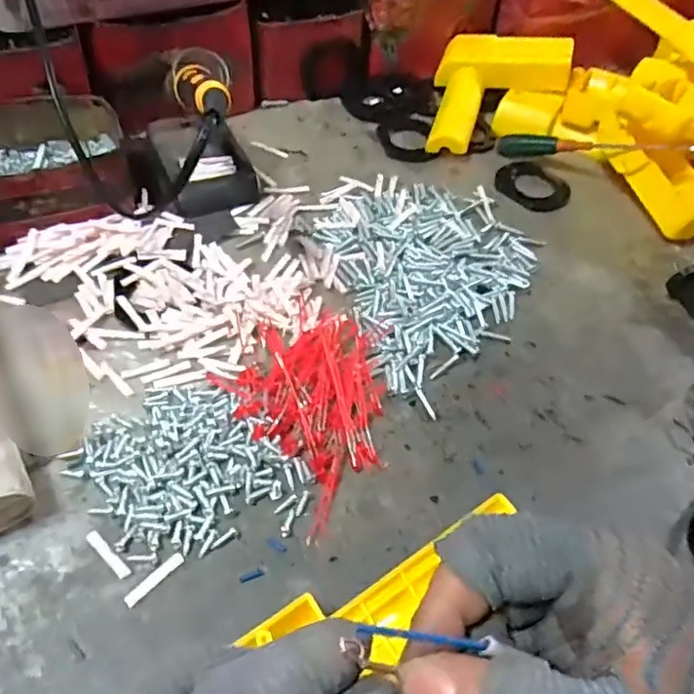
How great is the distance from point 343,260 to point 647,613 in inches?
11.55

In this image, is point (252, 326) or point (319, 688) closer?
point (319, 688)

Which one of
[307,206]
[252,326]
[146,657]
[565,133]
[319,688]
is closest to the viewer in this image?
[319,688]

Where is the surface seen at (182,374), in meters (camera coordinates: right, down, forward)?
(-0.092, 0.016, 0.344)

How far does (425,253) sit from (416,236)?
0.65 inches

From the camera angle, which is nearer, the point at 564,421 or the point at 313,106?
the point at 564,421

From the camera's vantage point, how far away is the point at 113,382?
337 millimetres

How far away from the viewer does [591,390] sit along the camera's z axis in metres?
0.357

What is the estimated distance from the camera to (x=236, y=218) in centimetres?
43.3

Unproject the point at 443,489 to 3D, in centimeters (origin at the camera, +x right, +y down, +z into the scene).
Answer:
(4.9, 7.3, 31.3)

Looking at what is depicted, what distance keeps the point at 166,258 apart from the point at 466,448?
0.219m

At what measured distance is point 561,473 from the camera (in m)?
0.325

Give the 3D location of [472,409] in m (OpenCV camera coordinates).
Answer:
(0.070, 0.035, 0.344)

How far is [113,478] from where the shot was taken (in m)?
0.297

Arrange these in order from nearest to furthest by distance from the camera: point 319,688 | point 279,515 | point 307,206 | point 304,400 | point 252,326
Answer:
1. point 319,688
2. point 279,515
3. point 304,400
4. point 252,326
5. point 307,206

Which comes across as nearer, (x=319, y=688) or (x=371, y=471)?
(x=319, y=688)

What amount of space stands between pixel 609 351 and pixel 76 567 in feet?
1.032

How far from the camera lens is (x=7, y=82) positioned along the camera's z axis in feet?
1.296

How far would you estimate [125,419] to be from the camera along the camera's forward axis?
12.62 inches

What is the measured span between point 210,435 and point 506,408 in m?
0.164

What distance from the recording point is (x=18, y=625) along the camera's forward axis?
0.848 ft

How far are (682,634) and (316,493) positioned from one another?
179 millimetres

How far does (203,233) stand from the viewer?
417 millimetres
